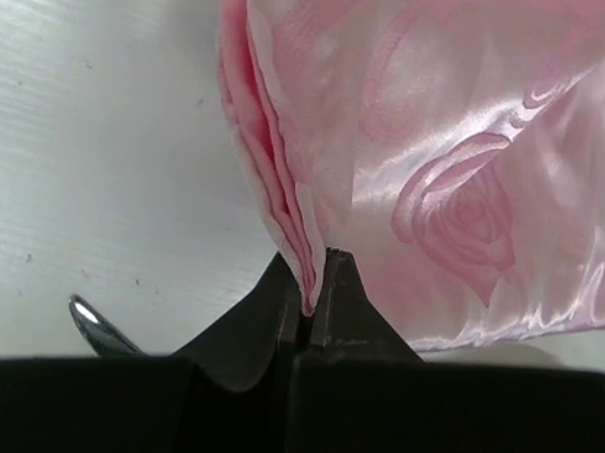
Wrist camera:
> Estimate the distance from the camera to the spot at pixel [186, 22].
roughly 26.1 centimeters
> camera to the spot at pixel [13, 298] distance pls
roughly 28.5 centimeters
> Is it more than 17 centimeters from the camera to the spot at pixel [436, 230]? True or false?
true
